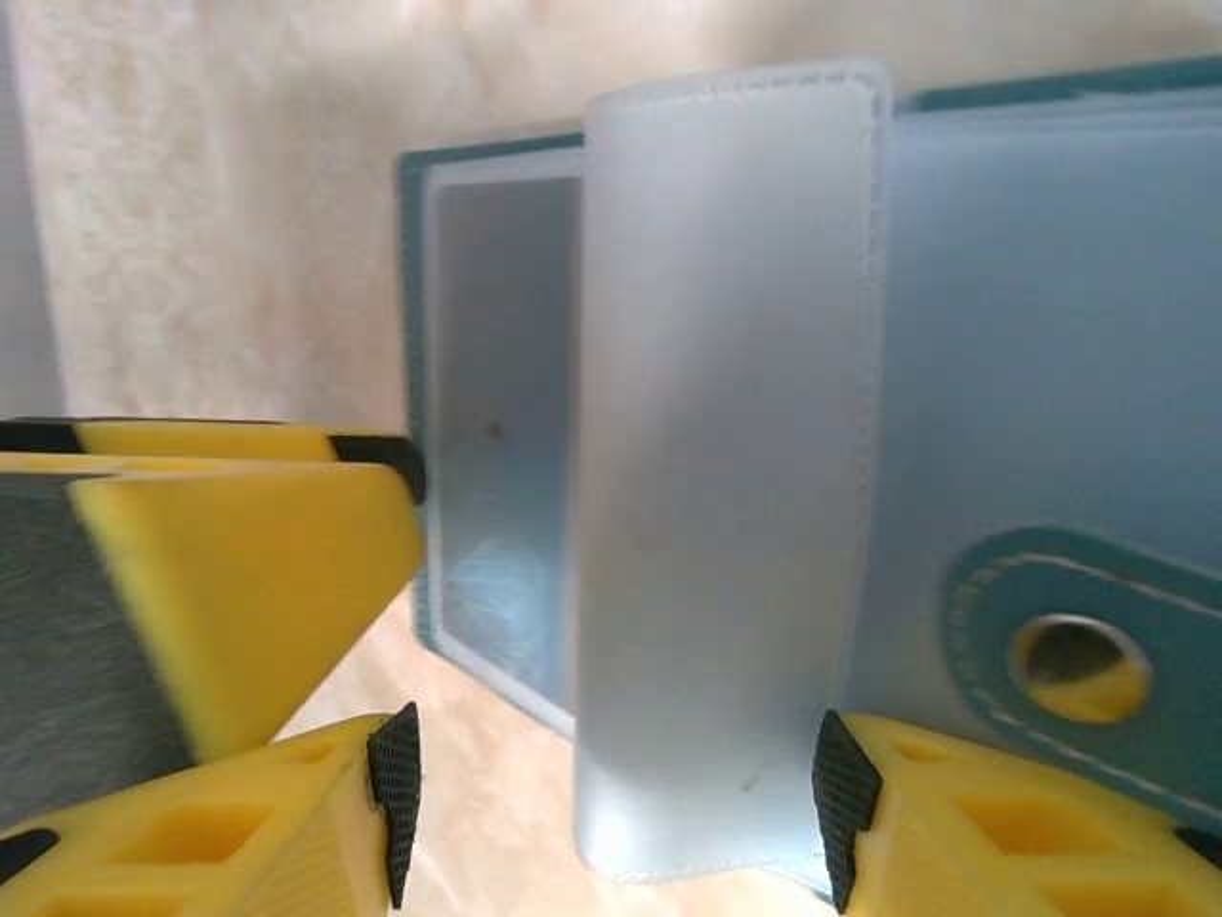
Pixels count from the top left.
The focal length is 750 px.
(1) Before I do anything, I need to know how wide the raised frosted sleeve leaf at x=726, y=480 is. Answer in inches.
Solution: 1.5 inches
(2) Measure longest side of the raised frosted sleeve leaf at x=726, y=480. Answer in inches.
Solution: 4.0 inches, roughly.
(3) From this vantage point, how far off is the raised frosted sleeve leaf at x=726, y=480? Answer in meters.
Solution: I'd estimate 0.087 meters.
